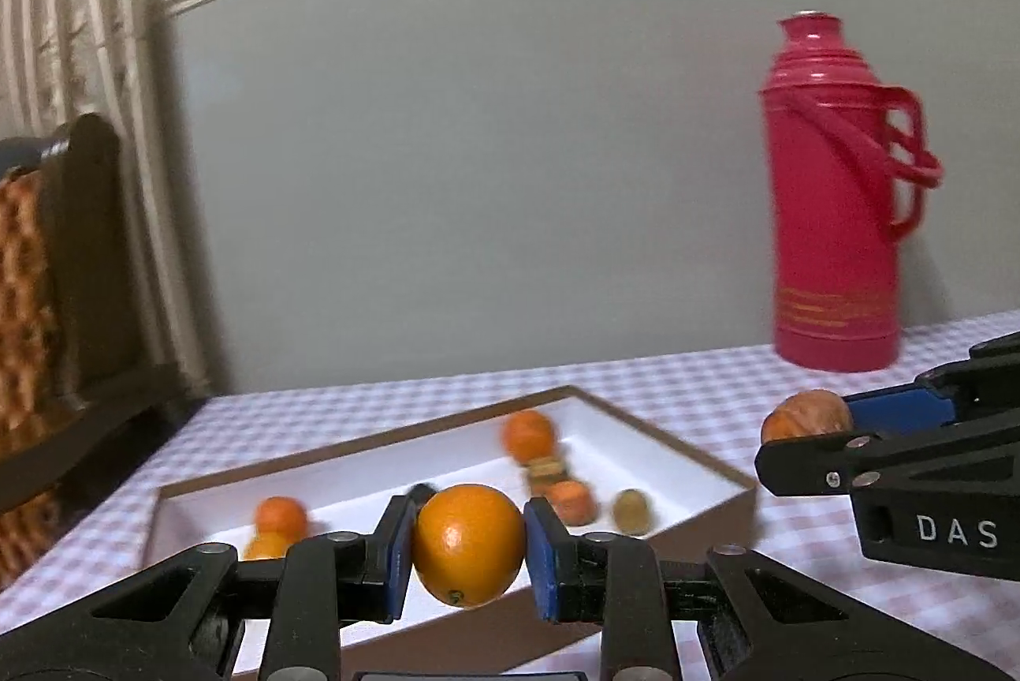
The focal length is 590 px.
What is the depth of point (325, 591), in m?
0.08
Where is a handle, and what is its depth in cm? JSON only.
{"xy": [924, 171], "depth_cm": 39.5}
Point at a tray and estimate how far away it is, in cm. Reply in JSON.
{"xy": [437, 645], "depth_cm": 22.8}
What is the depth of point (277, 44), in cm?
62.4
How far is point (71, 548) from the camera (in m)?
0.38
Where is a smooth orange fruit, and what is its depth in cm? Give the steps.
Pixel: (468, 534)
Edge pixels: (469, 484), (469, 607)
Size in pixels = 607 − 484 = 123 px
Actual size ≈ 3.0 cm
Distance = focal length × actual size / size in pixels = 590 × 3.0 / 123 = 14.4 cm
